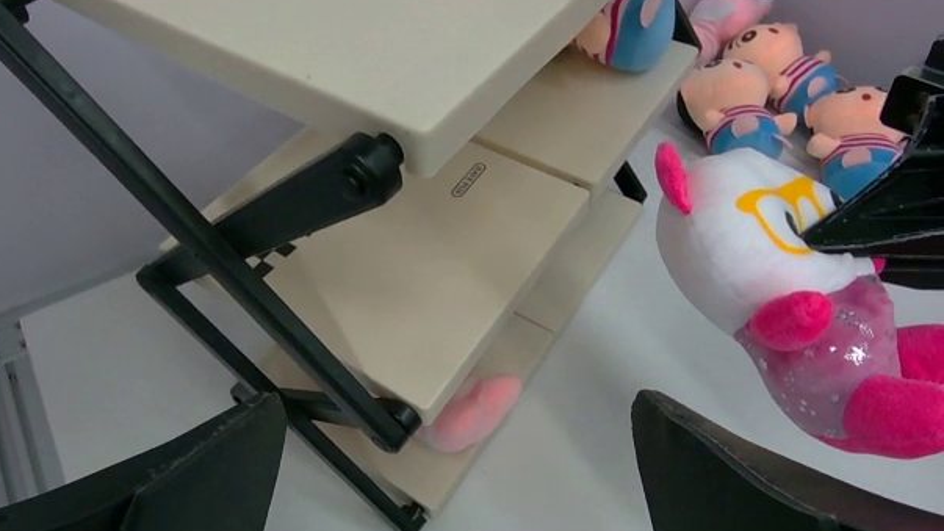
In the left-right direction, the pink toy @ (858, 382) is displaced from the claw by 188 millimeters right.
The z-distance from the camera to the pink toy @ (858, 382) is 282 millimeters.
